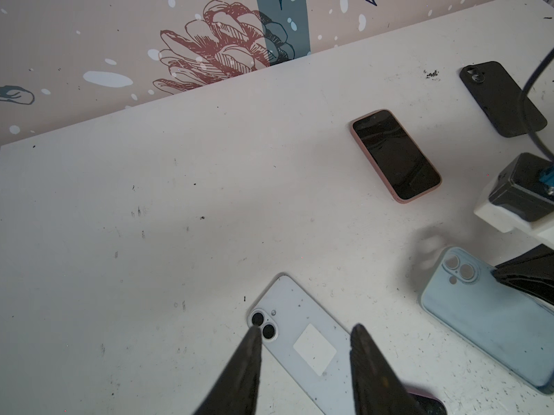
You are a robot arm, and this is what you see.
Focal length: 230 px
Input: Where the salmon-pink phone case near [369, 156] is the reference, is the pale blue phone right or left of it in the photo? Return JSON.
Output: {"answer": "right"}
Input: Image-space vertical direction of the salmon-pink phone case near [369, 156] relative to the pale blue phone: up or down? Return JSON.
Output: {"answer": "up"}
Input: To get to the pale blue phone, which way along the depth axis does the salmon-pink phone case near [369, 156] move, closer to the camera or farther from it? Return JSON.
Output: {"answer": "closer"}
